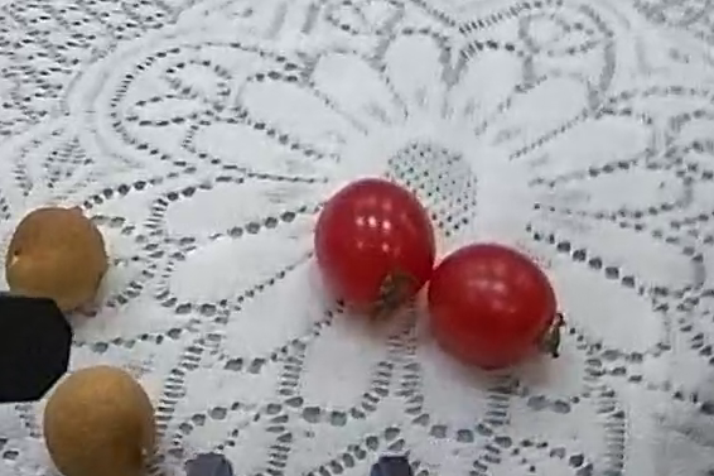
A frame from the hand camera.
Question: If the red tomato seen at [490, 296] and the small brown fruit seen at [97, 416] got mixed up and traded places, where would the small brown fruit seen at [97, 416] sit relative to the red tomato seen at [490, 296] afterward, right or left?
Answer: right

Question: Working up from the photo's lower edge, would the red tomato seen at [490, 296] be met later than the small brown fruit seen at [97, 416]?
Answer: yes

Question: A sideways reach starts at the red tomato seen at [490, 296] and ends at the small brown fruit seen at [97, 416]. Which image direction is that, left or right?
Answer: left

